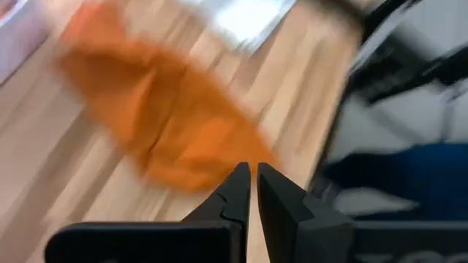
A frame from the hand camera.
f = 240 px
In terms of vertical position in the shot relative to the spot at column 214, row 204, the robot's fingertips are further up.
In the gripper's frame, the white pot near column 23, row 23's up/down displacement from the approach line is 3.5 inches up.
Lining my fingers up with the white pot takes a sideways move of 12.1 inches to the left.
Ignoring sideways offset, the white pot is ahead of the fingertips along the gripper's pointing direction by 10.4 inches.
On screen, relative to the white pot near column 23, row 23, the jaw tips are lower.
